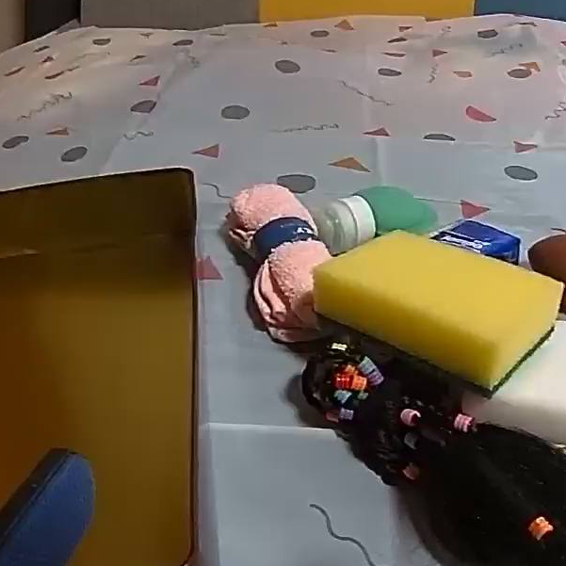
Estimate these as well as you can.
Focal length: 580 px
If this photo were rotated 180 degrees, which side of the yellow sponge at <466, 311> would the white sponge at <560, 392> be on: left or right?

left

If this photo were mirrored horizontally, which would appear on the left, the yellow sponge at <466, 311> or the white sponge at <560, 392>?

the white sponge

